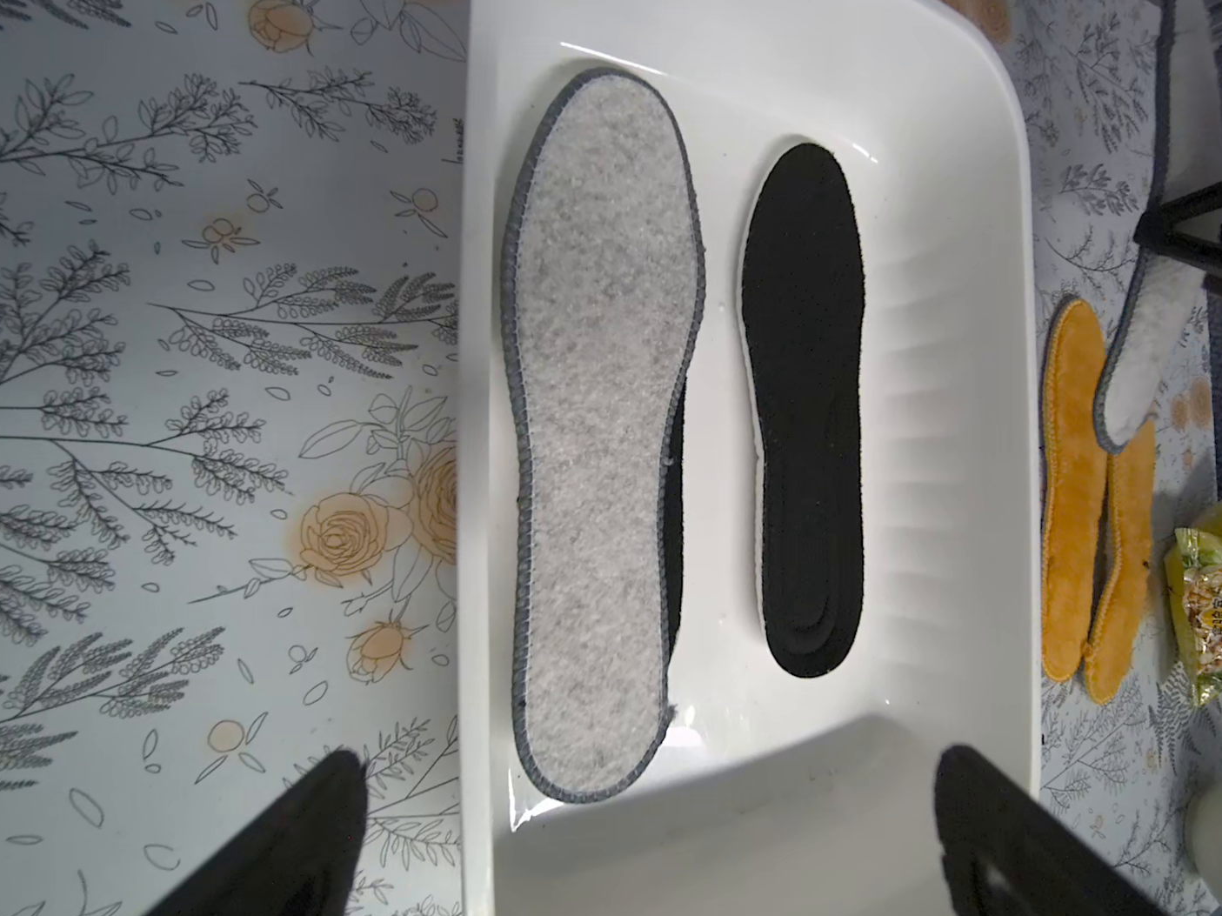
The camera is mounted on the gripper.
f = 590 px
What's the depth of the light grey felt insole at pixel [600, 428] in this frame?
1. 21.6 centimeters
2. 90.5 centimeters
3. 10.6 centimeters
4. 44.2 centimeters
1.
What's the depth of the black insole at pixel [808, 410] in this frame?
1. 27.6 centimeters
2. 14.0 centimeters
1.
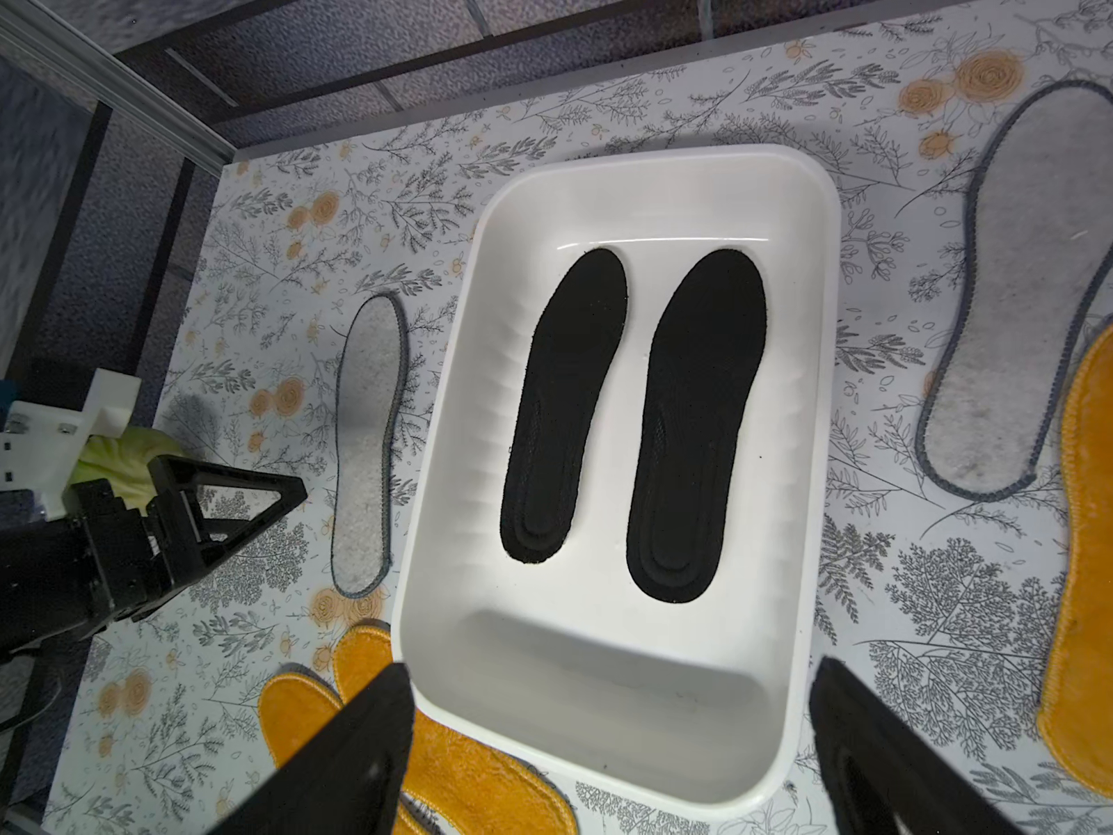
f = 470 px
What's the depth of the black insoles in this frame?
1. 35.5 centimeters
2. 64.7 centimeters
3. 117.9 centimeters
1.
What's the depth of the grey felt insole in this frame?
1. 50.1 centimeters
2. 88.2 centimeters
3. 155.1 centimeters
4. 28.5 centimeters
4.
